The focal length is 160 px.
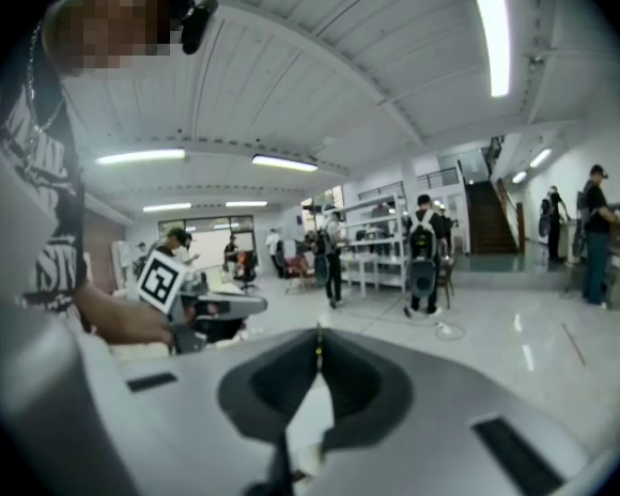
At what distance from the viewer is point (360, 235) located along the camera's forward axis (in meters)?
3.40

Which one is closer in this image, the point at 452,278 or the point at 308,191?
the point at 452,278

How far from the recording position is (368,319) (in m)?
2.05

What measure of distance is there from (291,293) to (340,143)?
133.96 inches

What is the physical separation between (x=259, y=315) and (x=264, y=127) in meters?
3.10

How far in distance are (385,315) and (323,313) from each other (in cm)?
97.2

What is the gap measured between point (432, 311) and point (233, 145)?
3820 mm

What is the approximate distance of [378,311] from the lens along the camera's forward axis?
7.169 ft

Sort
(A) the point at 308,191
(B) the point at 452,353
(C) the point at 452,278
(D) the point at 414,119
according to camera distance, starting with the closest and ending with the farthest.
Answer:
(B) the point at 452,353 → (D) the point at 414,119 → (C) the point at 452,278 → (A) the point at 308,191

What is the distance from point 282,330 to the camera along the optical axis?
213.2 centimetres

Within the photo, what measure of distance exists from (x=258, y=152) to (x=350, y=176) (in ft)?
7.76

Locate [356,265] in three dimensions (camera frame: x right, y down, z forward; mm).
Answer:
(1326, 504, 4414)

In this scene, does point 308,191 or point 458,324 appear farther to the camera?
point 308,191

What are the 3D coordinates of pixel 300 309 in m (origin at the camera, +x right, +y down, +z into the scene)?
(-0.173, 1.117, 2.791)

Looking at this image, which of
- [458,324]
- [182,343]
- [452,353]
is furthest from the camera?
[458,324]

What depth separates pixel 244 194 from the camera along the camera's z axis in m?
4.29

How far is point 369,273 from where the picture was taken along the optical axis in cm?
371.1

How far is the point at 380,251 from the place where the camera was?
3609 mm

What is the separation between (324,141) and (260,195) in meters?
3.00

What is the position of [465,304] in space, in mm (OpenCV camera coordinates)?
(2252, 820, 1654)

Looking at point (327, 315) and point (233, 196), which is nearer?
point (327, 315)

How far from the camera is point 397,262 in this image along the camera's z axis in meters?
2.67

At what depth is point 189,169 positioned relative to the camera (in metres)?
2.62
